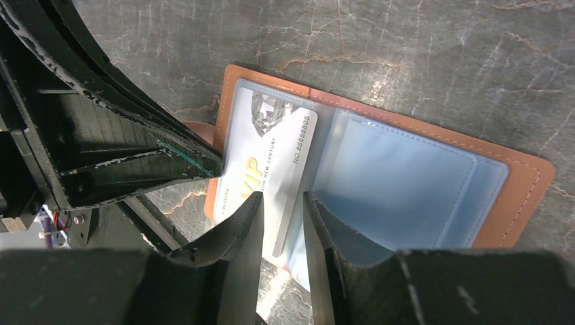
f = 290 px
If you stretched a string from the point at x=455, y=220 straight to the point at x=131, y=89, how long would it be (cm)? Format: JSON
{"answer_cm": 16.5}

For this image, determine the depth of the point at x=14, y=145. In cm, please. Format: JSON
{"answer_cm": 12.5}

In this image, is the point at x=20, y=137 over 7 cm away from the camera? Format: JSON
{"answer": true}

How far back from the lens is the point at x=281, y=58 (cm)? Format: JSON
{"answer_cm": 15.8}

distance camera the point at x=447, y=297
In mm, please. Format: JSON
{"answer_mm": 30}

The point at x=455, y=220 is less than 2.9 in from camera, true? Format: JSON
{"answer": false}

